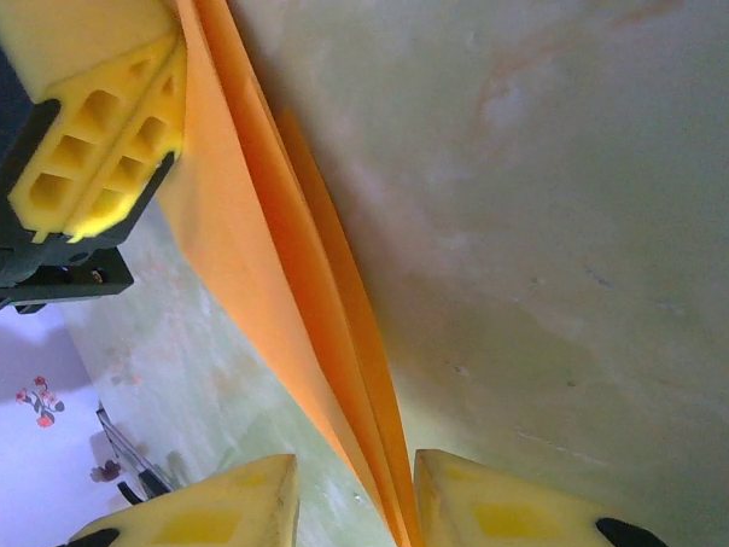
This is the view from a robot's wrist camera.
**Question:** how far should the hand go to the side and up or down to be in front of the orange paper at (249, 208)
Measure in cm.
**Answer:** 2.5 cm left; 4.3 cm up

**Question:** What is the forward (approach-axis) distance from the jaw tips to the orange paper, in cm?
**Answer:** 3.9 cm

